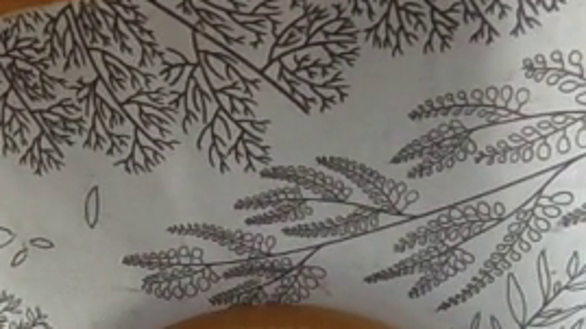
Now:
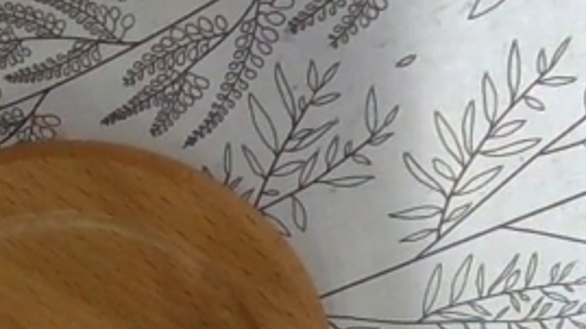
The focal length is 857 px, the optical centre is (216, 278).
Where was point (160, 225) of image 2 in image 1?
out of view
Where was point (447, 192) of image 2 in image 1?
out of view
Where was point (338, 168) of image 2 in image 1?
out of view
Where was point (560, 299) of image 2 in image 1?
out of view
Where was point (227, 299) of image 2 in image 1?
out of view
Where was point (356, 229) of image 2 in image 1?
out of view
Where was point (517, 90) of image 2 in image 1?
out of view
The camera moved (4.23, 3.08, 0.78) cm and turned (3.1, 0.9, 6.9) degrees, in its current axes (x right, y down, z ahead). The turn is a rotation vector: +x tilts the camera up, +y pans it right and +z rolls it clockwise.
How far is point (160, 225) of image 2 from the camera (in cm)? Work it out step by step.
Match in image 1: out of view, so can't triangulate
Estimated depth: about 13.9 cm
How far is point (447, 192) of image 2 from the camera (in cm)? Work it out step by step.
Match in image 1: out of view, so can't triangulate
Estimated depth: about 14.4 cm
